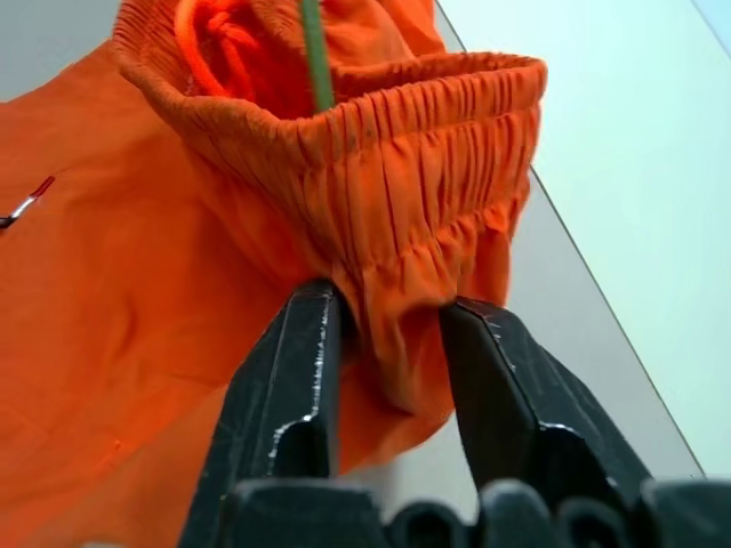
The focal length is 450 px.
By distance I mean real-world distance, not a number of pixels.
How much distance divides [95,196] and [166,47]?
9.5cm

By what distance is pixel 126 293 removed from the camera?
17.8 centimetres

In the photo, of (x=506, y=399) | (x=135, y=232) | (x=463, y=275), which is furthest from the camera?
(x=135, y=232)

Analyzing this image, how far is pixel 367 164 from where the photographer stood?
7.5 cm

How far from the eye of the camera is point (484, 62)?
9.7 centimetres

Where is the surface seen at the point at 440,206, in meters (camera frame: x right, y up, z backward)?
(0.015, 0.013, -0.086)

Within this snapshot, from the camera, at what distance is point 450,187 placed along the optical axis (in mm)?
86

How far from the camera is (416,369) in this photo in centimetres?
9.6

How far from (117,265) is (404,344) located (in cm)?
14.3

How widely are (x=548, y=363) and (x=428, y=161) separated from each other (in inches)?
1.54

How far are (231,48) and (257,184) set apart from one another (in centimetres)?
5.8

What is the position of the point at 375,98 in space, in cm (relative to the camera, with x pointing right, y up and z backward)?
(0.2, 2.8, -7.2)

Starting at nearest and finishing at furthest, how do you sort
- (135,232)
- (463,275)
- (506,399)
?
(506,399), (463,275), (135,232)

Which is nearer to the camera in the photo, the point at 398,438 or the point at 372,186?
the point at 372,186

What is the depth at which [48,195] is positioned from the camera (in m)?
0.19

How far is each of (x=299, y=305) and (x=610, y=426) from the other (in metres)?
0.05

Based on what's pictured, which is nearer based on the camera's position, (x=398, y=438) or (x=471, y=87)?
(x=471, y=87)

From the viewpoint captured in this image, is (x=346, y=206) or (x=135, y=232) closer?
(x=346, y=206)

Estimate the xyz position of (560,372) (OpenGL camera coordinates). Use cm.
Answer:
(3.0, -1.5, -6.8)

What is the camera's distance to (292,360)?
6.5 cm

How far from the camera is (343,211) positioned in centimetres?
7.7

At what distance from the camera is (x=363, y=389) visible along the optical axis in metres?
0.10
